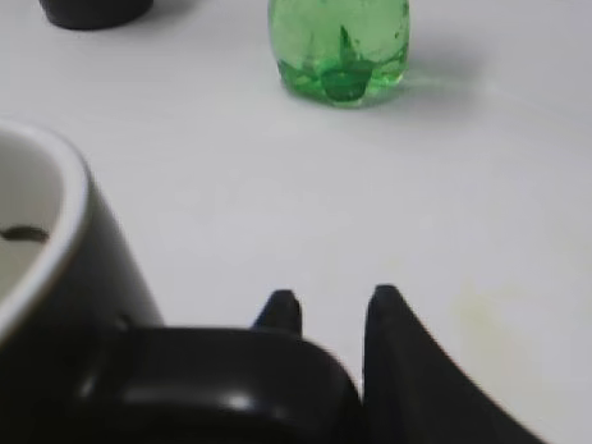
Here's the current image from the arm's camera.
1. Camera distance of the handle at pixel [234, 398]?
Options: 4.1 cm | 18.9 cm | 6.8 cm | 11.4 cm
6.8 cm
2. What's the distance from my viewpoint to the spot at [234, 236]?
Options: 21.0 cm | 29.4 cm
21.0 cm
3. Does the spot at [379, 384] appear closer to the camera than the spot at [390, 105] in this picture?
Options: No | Yes
Yes
4. Depth to the spot at [288, 389], please.
Options: 14.7 cm | 6.9 cm | 3.3 cm
6.9 cm
5. Depth to the spot at [224, 120], please.
Options: 52.9 cm | 107.3 cm | 26.1 cm | 217.4 cm
26.1 cm
6. Distance of the spot at [292, 314] from the lens?
Options: 15.3 cm | 10.7 cm
10.7 cm
7. How far from the camera would you say the spot at [256, 120] is?
Options: 49.3 cm | 7.3 cm | 13.7 cm | 26.0 cm
26.0 cm
8. Based on this photo, what's the distance between the handle at pixel [234, 398] and the spot at [292, 314]?
Options: 8.4 cm | 4.0 cm
4.0 cm
